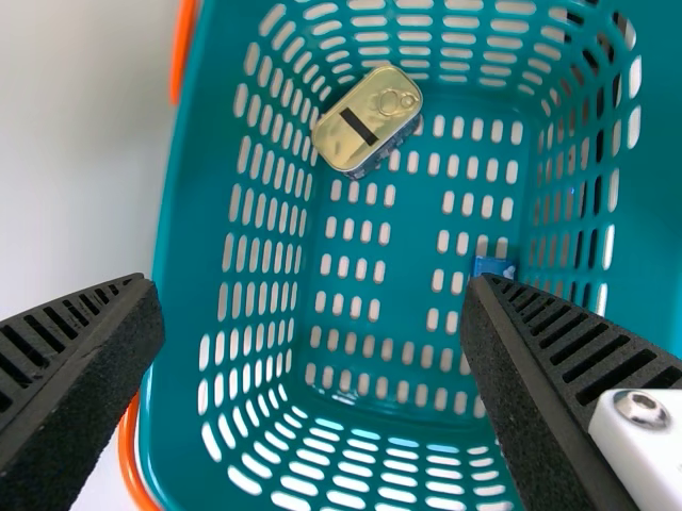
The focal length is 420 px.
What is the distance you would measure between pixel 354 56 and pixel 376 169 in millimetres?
106

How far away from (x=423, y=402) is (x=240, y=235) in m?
0.236

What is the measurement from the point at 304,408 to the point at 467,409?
15.2 centimetres

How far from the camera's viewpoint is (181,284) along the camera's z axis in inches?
9.43

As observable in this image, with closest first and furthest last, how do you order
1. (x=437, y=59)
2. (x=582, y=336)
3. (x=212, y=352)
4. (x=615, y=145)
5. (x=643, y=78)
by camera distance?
(x=582, y=336) < (x=643, y=78) < (x=615, y=145) < (x=212, y=352) < (x=437, y=59)

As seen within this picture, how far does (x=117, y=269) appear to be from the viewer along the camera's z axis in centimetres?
31.8

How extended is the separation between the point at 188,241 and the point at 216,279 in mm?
43

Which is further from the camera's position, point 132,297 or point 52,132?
point 52,132

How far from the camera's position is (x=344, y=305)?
1.350 ft

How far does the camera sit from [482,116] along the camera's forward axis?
0.395 metres

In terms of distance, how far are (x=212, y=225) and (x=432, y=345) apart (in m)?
0.238

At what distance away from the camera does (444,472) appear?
0.322 meters

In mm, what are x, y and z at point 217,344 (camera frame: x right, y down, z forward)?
(-84, 65, 284)

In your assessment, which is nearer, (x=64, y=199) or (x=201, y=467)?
(x=201, y=467)

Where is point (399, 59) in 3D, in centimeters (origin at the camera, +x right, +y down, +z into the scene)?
(5.0, -16.4, 35.8)

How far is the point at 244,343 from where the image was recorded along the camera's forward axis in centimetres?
31.8

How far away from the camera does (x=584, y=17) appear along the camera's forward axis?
262mm

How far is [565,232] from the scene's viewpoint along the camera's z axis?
29.6cm

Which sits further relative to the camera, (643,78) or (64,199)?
(64,199)

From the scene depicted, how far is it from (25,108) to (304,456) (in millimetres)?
360

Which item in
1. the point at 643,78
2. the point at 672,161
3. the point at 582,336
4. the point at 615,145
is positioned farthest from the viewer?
the point at 615,145

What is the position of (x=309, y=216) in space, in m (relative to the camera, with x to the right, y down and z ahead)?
(-0.030, -0.031, 0.397)

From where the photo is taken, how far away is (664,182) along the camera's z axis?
201 millimetres
